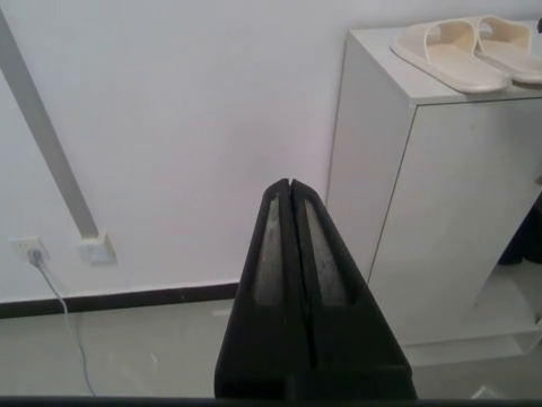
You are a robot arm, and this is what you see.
The point at 499,121 or the point at 273,115: which one is nearer the camera?
a: the point at 499,121
b: the point at 273,115
Answer: a
Which one is less deep in the scene, the point at 250,129 or the point at 154,391?
a: the point at 154,391
b: the point at 250,129
Answer: b
the point at 422,166 or the point at 176,75 nearer to camera
a: the point at 422,166
b: the point at 176,75
Answer: a
Work out how far the point at 404,305 is from the camera's viewpoint.
a: 0.370 metres
b: 0.673 metres
c: 0.204 metres
Answer: b
